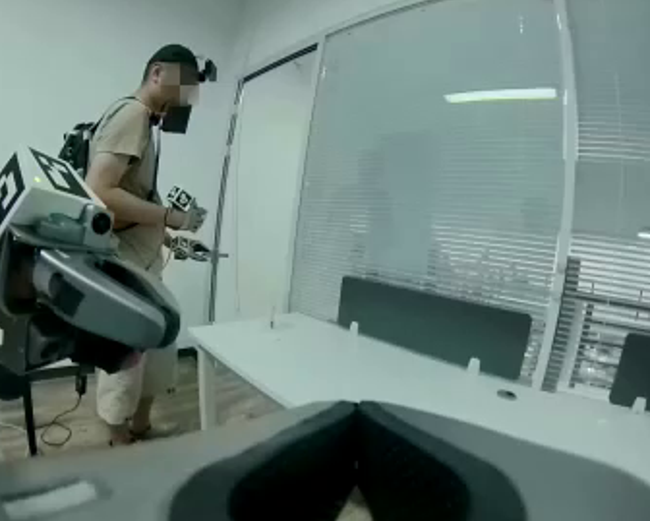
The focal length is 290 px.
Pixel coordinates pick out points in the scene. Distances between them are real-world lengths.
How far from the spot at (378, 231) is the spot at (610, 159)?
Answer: about 90 cm
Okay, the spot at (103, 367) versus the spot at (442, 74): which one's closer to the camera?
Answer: the spot at (103, 367)
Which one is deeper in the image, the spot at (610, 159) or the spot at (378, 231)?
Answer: the spot at (378, 231)
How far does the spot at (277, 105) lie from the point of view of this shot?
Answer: about 178 cm
